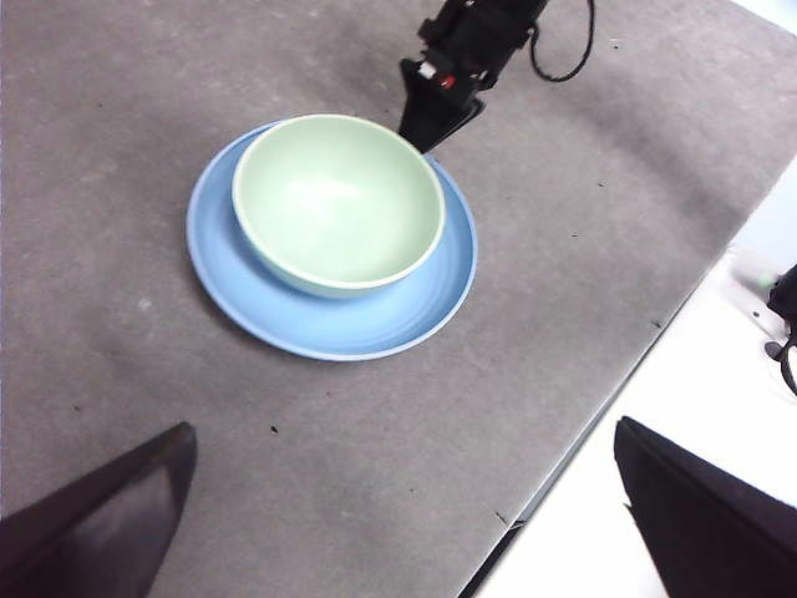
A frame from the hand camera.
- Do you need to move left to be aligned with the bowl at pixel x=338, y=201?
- yep
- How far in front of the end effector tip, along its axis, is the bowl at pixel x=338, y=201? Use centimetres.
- About 34.5 centimetres, forward only.
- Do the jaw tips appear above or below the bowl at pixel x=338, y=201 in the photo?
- The jaw tips appear below the bowl at pixel x=338, y=201 in the photo.
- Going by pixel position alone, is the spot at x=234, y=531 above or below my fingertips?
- In the image, the spot at x=234, y=531 is below the fingertips.
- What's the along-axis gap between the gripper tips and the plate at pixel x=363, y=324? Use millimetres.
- Something like 273 millimetres.
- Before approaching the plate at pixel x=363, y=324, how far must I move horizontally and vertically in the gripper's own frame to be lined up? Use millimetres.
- Move 34 millimetres to the left and 90 millimetres down.
